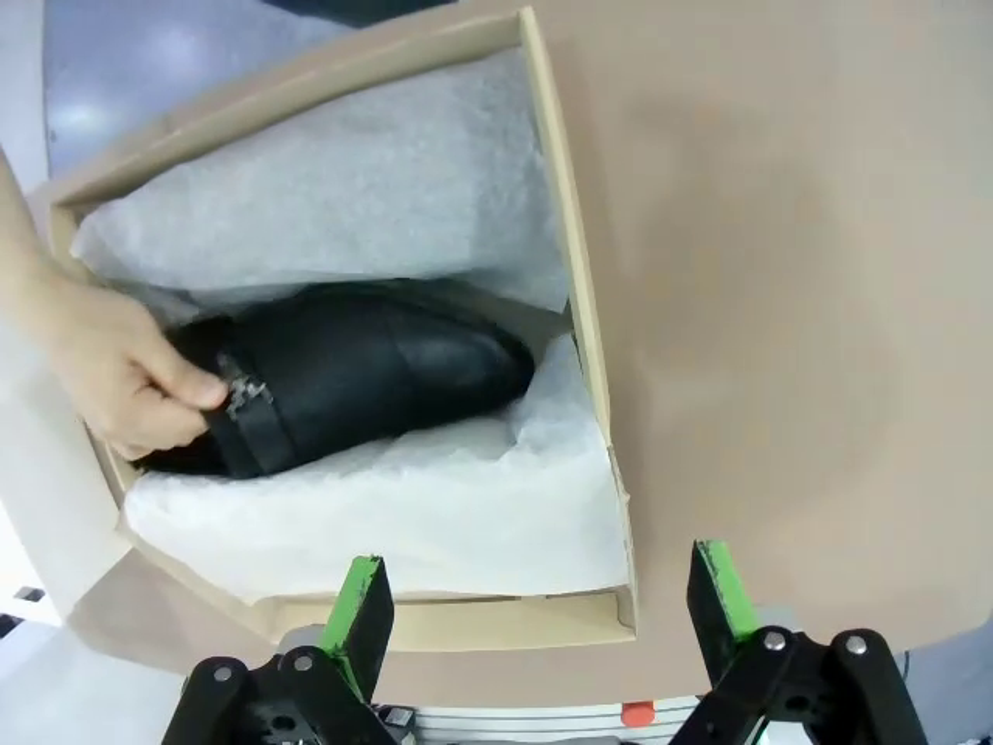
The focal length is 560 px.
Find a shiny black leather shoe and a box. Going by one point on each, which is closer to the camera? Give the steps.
Shiny black leather shoe: at (332, 368), depth: about 30.0 cm
Box: at (436, 624), depth: about 44.5 cm
Comparison: 30.0 < 44.5
Closer: shiny black leather shoe
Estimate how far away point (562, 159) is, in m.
0.230
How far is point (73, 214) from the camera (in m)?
0.297
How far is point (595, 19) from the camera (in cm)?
30.5
